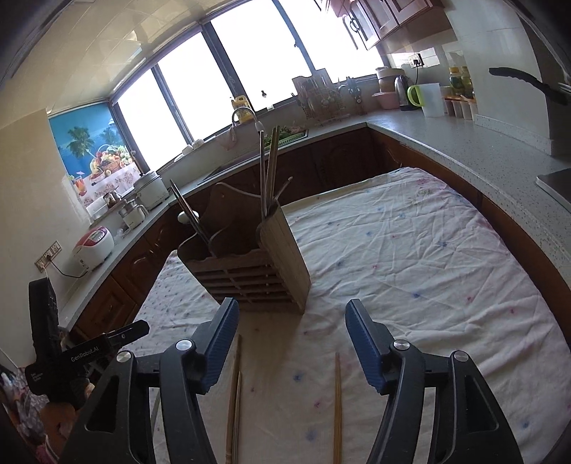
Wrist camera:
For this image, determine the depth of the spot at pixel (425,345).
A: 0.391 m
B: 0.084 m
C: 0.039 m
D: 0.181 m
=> D
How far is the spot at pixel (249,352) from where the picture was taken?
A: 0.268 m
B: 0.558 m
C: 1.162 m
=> A
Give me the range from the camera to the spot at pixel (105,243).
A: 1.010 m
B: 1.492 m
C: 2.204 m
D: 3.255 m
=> A
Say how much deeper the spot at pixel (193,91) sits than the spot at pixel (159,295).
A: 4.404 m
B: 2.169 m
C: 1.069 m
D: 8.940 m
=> C
